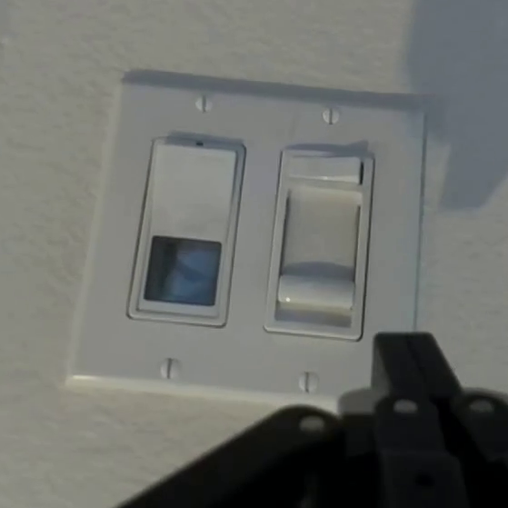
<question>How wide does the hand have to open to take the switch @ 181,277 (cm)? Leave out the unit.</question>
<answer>3.2</answer>
